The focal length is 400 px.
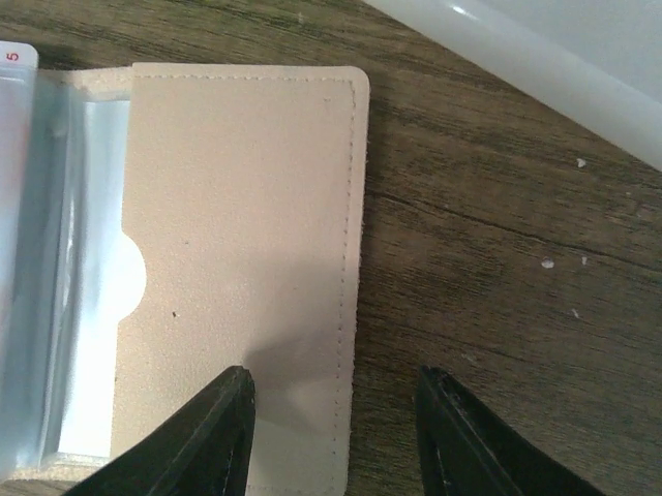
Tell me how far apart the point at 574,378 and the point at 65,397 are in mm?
125

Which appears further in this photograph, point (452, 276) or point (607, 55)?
point (452, 276)

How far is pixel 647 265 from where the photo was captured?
0.329 feet

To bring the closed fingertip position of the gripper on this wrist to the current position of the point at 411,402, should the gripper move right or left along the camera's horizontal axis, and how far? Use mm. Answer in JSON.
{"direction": "right", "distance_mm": 19}

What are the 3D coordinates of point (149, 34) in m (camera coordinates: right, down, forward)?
(-0.049, -0.058, 0.109)

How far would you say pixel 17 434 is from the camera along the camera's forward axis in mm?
94

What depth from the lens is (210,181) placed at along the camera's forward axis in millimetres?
97

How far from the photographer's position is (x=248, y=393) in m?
0.091

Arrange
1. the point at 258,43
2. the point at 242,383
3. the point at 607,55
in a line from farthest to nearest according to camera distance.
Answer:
1. the point at 258,43
2. the point at 242,383
3. the point at 607,55

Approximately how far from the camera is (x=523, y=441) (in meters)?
0.062

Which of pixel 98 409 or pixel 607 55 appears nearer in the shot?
pixel 607 55

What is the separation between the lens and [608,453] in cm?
9.8

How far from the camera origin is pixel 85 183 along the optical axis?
10.1cm

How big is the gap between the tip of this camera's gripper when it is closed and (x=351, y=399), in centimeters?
0.5

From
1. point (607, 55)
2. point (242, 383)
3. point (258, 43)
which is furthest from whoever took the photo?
point (258, 43)

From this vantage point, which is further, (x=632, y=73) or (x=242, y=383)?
(x=242, y=383)

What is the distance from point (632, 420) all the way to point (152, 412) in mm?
117

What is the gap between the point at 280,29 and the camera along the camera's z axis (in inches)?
4.23

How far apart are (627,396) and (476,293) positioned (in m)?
0.044

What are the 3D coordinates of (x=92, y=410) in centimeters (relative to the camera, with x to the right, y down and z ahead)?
(-5.8, 4.0, 9.8)

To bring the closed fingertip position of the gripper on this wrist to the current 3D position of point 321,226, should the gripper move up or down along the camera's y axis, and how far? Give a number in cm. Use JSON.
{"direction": "up", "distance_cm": 3.9}

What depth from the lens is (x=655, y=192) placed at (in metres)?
0.101

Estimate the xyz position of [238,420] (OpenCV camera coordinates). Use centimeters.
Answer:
(-2.0, 3.7, 8.7)

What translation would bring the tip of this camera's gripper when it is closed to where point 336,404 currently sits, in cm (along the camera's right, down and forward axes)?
(0.0, 0.3, 0.0)

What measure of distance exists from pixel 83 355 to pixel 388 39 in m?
0.112

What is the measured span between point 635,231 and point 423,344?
0.199 feet

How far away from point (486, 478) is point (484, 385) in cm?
4.1
